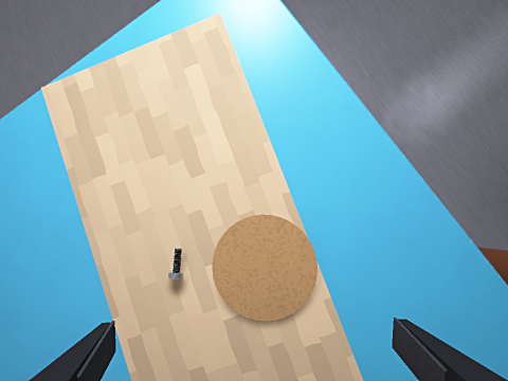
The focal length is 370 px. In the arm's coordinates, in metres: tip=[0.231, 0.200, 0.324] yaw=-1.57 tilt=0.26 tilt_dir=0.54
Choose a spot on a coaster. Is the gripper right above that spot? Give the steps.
Coaster: at (265, 268)
Spot straight below the gripper: (269, 267)
Offset right in the picture ≈ -0.005 m
Offset up in the picture ≈ -0.001 m
Picture right, in the arm's axes = (cos(yaw), sin(yaw)) = (cos(-1.57), sin(-1.57)) = (0.001, -1.000)
Picture up, in the arm's axes = (-sin(yaw), cos(yaw)) = (1.000, 0.001)
Move = offset right * picture right + offset up * picture up = -0.005 * (0.001, -1.000) + (-0.001) * (1.000, 0.001) = (-0.001, 0.005) m
New position = tip + move = (0.231, 0.200) + (-0.001, 0.005) = (0.230, 0.205) m
Length of the move = sqrt((-0.001)^2 + 0.005^2) = 0.005 m
Lined up (within 0.02 m)? 0.005 < 0.02, so yes
